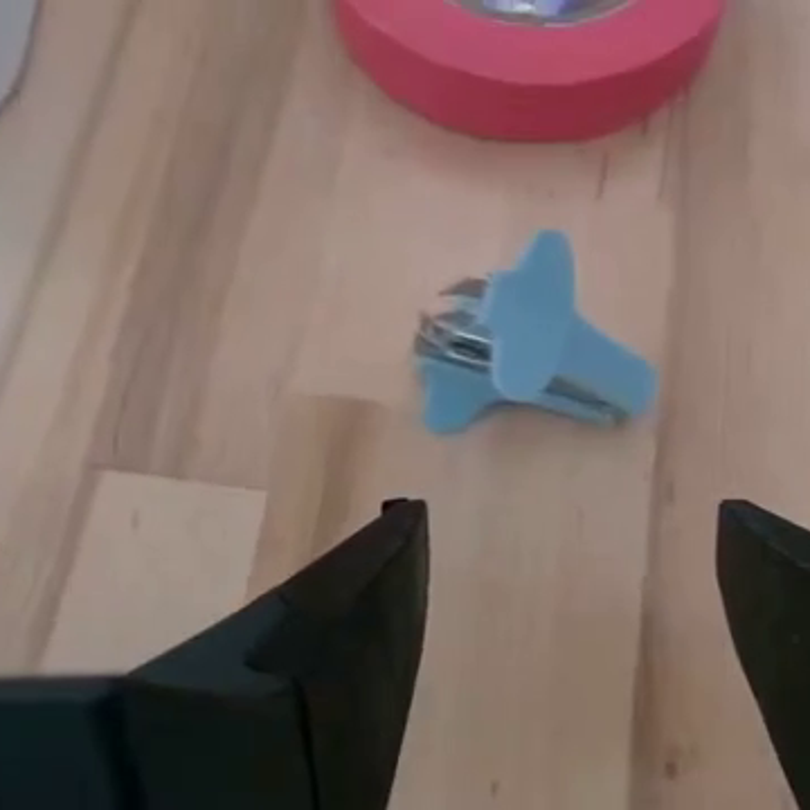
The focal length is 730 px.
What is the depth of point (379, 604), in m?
0.078
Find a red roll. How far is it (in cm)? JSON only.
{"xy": [514, 79], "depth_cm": 18.0}
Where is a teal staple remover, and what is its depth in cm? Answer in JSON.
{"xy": [509, 349], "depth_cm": 14.2}
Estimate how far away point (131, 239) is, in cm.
19.2
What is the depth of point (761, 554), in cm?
9.0
